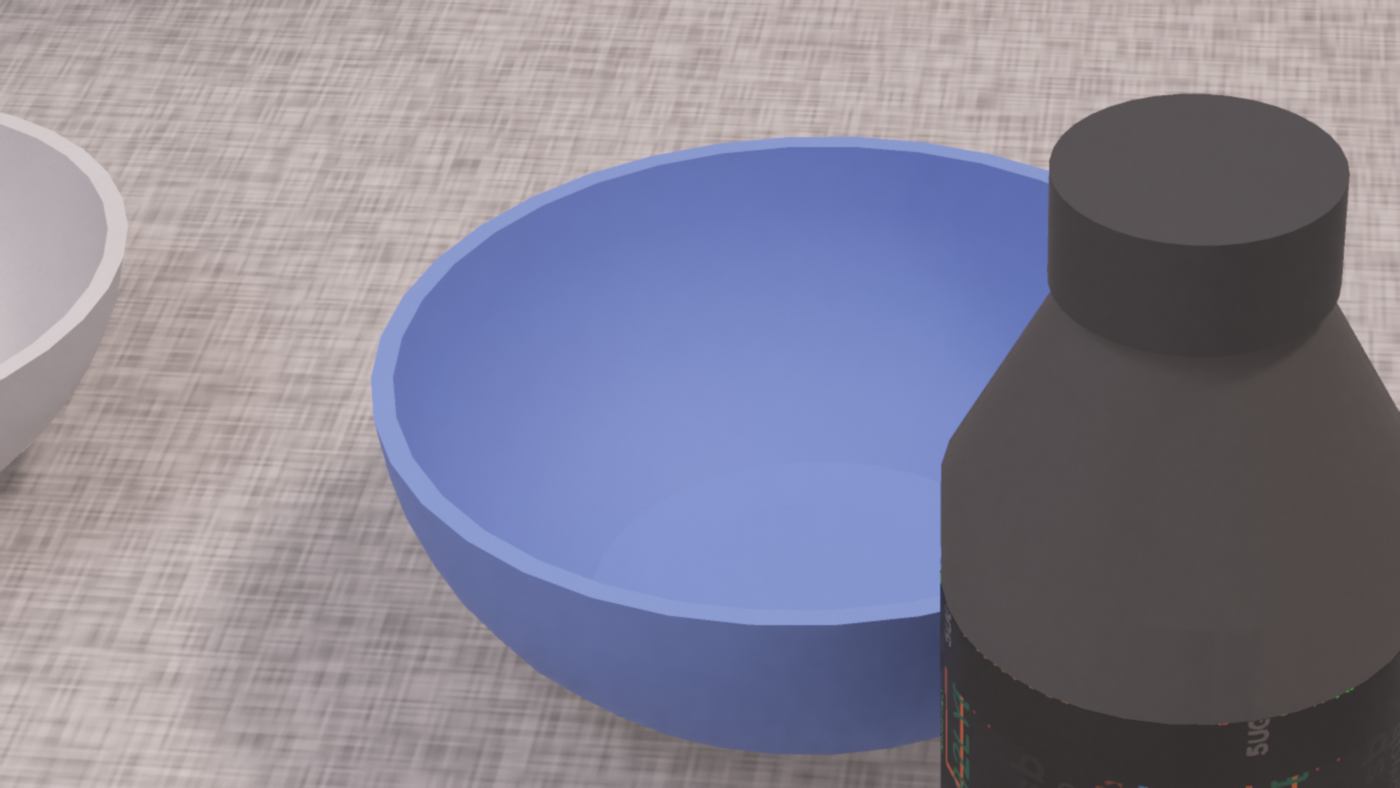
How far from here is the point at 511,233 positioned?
51.2cm

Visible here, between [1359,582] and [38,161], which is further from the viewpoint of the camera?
[38,161]

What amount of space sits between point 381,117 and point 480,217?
0.040m

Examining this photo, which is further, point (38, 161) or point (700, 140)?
point (700, 140)

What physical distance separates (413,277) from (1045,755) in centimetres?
23.3

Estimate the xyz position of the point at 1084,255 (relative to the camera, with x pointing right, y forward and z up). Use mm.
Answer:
(38, 354, 14)

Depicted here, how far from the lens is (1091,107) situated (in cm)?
62.2

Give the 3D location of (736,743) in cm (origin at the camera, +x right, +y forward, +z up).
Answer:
(0.5, 45.8, -4.5)

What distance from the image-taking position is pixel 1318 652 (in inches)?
14.31

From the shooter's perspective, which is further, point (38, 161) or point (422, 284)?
point (38, 161)

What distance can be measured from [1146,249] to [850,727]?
11.8cm

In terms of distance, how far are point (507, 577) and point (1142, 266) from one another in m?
0.123

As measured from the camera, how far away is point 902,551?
0.511 meters

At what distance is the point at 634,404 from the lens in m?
0.526

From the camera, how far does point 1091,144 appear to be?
0.363 meters

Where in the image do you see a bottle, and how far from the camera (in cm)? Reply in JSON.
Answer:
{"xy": [1178, 480], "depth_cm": 35.7}

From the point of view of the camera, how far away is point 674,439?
0.527m

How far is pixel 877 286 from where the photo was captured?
0.531 meters
